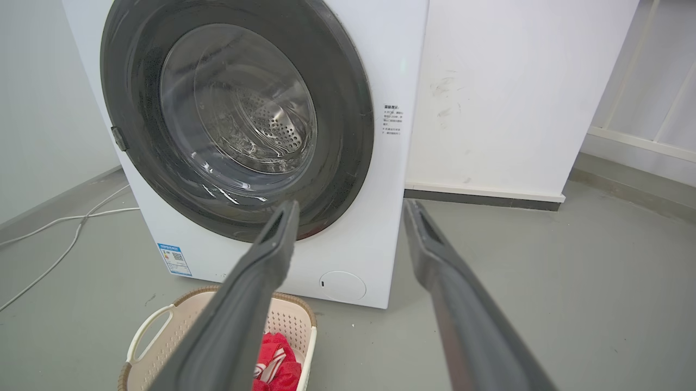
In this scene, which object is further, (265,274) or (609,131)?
(609,131)

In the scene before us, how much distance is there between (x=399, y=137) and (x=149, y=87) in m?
0.450

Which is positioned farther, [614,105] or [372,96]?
[614,105]

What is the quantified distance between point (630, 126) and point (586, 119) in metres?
0.649

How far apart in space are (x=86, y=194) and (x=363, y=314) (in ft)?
4.329

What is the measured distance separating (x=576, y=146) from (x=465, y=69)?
515mm

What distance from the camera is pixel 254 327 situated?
71 millimetres

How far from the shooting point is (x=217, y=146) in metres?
0.588

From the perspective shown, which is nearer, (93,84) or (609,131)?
(93,84)

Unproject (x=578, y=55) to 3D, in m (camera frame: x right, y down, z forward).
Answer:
(0.745, -0.442, 0.821)

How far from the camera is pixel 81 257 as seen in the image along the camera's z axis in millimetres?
866

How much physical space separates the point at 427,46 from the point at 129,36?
2.658ft

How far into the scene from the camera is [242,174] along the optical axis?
59.4 cm

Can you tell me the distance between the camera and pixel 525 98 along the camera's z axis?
90.8 centimetres

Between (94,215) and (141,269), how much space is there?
47.9 centimetres

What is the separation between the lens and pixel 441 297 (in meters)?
0.076

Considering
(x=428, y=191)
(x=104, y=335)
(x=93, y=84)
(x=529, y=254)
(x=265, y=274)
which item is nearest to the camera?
(x=265, y=274)

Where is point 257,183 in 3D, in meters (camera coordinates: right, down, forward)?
(-0.187, -0.022, 0.574)

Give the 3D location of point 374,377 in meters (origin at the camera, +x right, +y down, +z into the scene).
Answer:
(0.062, 0.390, 0.562)

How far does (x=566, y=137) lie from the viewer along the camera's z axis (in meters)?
0.950

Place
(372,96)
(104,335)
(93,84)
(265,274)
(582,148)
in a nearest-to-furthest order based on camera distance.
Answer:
1. (265,274)
2. (372,96)
3. (93,84)
4. (104,335)
5. (582,148)

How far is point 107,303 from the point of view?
0.712m

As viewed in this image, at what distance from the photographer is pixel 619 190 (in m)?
1.230
